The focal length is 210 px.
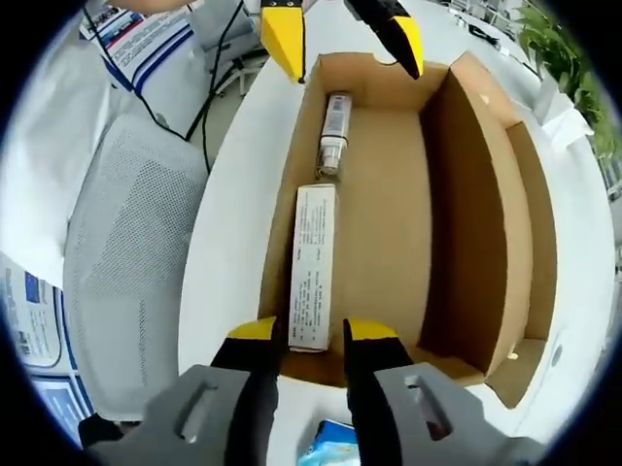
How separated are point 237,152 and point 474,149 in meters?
0.281

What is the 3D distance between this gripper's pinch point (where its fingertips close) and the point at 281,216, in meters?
0.071

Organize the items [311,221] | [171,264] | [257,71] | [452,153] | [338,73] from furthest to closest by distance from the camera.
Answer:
1. [257,71]
2. [171,264]
3. [338,73]
4. [452,153]
5. [311,221]

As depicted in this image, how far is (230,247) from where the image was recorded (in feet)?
0.731

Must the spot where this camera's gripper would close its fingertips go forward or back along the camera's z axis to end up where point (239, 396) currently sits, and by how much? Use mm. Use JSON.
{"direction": "back", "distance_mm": 82}

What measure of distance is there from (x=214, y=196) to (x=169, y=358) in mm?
255

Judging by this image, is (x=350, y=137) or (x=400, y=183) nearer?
(x=400, y=183)

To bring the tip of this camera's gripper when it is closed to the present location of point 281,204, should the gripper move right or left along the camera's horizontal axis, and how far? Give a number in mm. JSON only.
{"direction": "left", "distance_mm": 31}

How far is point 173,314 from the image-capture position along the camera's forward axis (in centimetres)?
22.7

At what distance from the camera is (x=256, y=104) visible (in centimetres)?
28.2

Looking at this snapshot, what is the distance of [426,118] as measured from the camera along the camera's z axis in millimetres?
212

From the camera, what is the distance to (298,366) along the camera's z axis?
107 mm

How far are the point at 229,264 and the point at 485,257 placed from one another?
247mm

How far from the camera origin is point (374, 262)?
7.38 inches

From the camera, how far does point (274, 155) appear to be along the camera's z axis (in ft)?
0.800

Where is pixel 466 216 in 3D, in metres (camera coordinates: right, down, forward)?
(0.133, -0.012, 0.140)

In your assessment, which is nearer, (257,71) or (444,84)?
(444,84)

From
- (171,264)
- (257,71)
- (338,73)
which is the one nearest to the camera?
(338,73)

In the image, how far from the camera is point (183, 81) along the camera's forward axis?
3.671 feet

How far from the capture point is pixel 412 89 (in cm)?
18.1

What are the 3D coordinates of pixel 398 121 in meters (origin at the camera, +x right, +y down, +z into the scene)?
(0.112, -0.141, 0.222)

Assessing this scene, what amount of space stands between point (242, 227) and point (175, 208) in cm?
11.2

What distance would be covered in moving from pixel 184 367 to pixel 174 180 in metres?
0.262

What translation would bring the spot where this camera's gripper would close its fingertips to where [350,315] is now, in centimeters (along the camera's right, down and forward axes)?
(2.4, 2.5, 5.1)

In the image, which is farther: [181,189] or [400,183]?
[181,189]

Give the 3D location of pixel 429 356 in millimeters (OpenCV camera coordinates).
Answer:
(94, 102, 122)

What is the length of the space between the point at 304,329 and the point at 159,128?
0.289 meters
